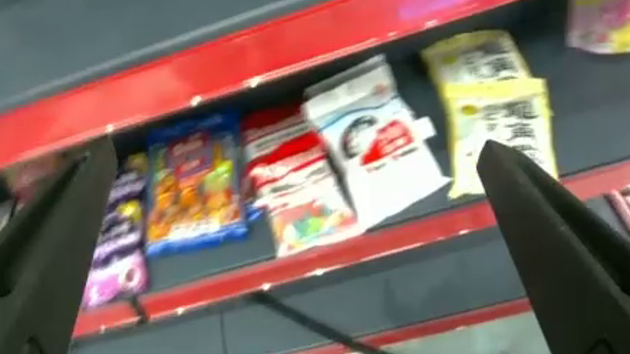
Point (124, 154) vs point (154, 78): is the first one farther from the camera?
Yes.
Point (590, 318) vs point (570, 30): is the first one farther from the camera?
No.
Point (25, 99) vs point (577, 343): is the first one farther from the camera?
Yes.
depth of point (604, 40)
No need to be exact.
About 29in.
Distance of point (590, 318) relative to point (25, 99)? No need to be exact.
About 15in.
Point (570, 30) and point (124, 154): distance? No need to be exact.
About 30in.
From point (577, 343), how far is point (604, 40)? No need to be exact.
About 31in.
